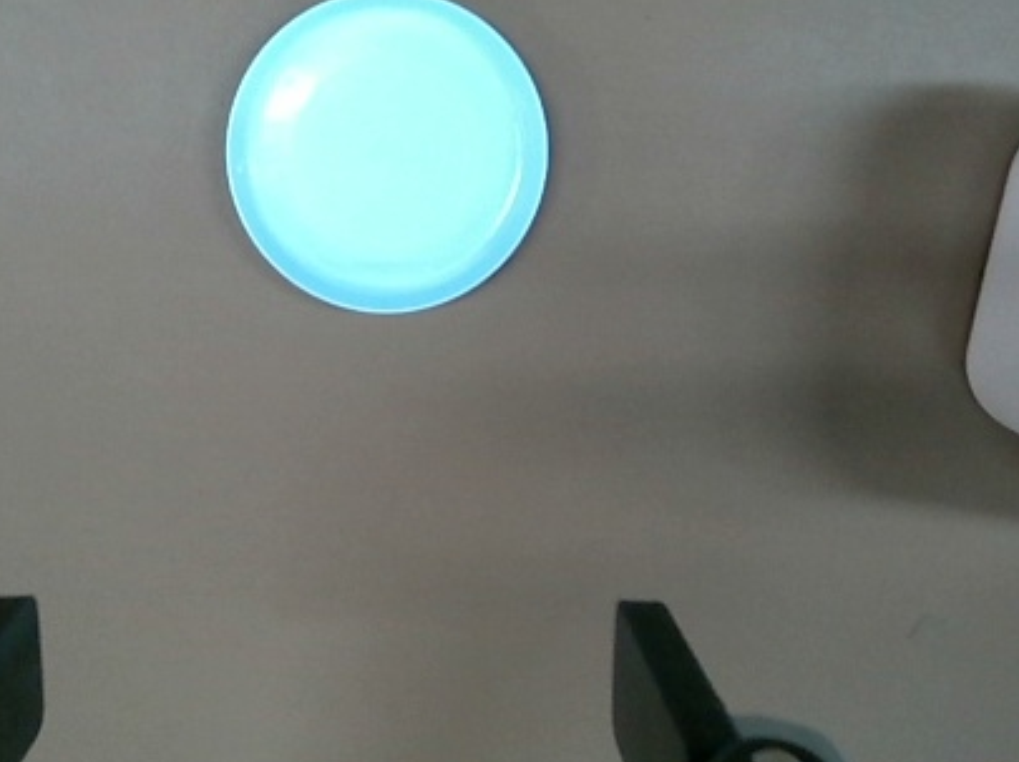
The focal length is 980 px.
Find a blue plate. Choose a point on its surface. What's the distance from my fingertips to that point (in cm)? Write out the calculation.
Where the fingertips would meet: pixel (326, 656), depth ~ 16.4 cm
Blue plate: pixel (388, 127), depth ~ 57.3 cm
Ahead = object depth - fingertip depth = 57.3 - 16.4 = 40.9 cm
Right of the fingertips ~ 1.1 cm
Down from the fingertips ~ -15.6 cm
Total distance = sqrt(ahead**2 + right**2 + down**2) = sqrt(40.9**2 + 1.1**2 + (-15.6)**2) = 43.8 cm
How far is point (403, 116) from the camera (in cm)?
57.2
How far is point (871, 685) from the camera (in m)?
0.62
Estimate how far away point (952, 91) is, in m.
0.57
